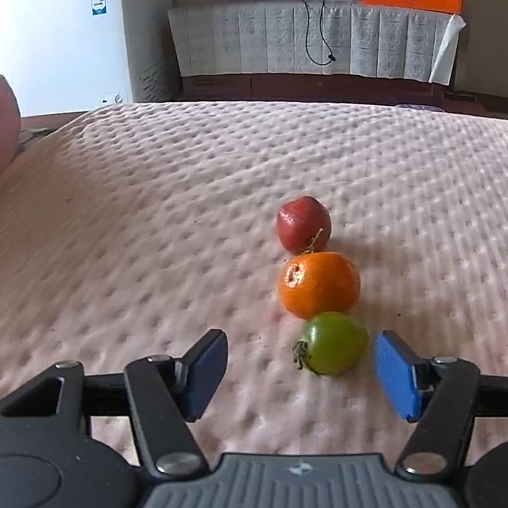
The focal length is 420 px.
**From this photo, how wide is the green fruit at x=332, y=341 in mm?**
29 millimetres.

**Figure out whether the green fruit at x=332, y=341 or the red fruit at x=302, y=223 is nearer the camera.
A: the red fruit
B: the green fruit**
B

